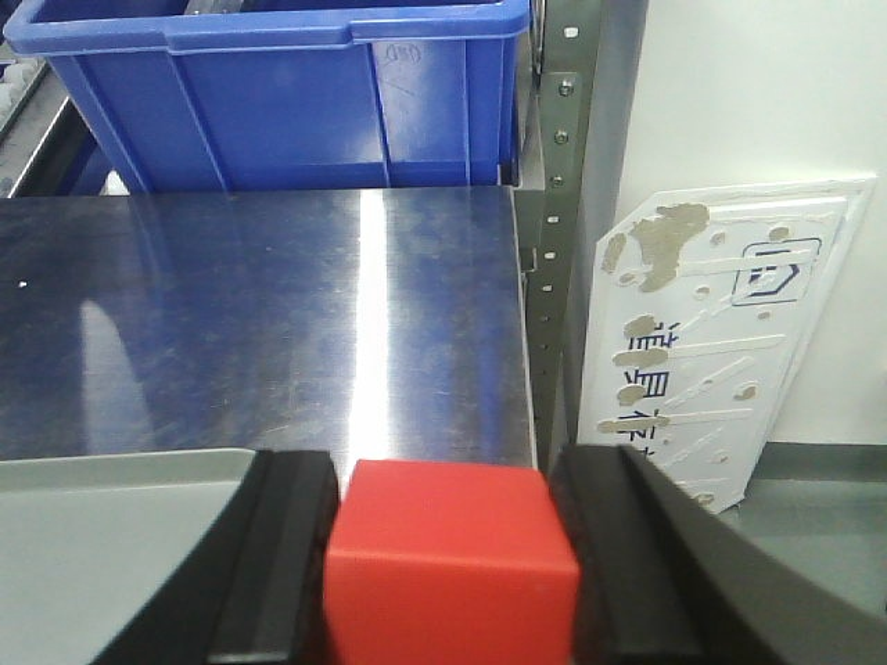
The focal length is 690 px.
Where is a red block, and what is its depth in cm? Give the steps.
Location: (453, 568)
Opposite edges: (326, 562), (575, 562)
Apparent span = 575 − 326 = 249 px
Physical span ≈ 3.1 cm
Depth = focal length × physical span / apparent span = 690 × 3.1 / 249 = 8.6 cm
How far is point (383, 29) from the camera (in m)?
0.455
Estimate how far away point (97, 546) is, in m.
0.336
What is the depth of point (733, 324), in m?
0.933
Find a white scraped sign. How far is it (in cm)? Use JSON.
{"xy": [713, 277], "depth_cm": 87.8}
